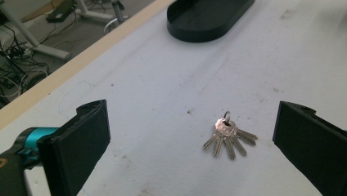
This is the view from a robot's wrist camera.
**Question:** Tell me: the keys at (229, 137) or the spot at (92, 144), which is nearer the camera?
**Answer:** The spot at (92, 144) is closer.

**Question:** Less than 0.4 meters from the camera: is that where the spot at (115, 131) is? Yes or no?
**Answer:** yes

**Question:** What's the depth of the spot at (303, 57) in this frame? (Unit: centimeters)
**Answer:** It's about 32.9 centimeters away.

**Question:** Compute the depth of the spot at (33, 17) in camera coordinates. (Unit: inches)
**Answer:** The spot at (33, 17) sits about 60.7 inches away.

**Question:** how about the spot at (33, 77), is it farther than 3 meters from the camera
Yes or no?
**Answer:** no

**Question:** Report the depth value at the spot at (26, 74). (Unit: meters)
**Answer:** 1.450 meters or so.

